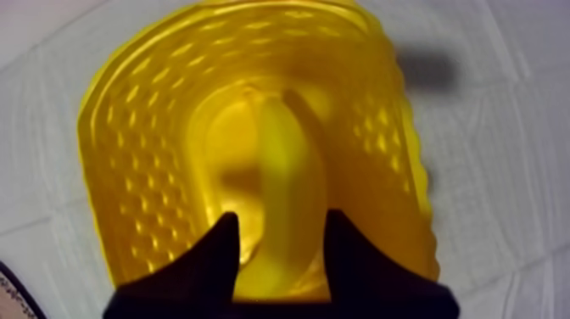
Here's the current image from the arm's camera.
- lens-to-yellow basket @ [136, 170] distance: 19.3 cm
- point [106, 189] depth from viewpoint: 16.7 cm
- dist the yellow basket @ [136, 170] to point [41, 133]: 18.9 cm
- point [36, 208] or point [101, 92] in front: point [101, 92]
- true distance point [101, 92] to point [36, 208]: 23.0 cm
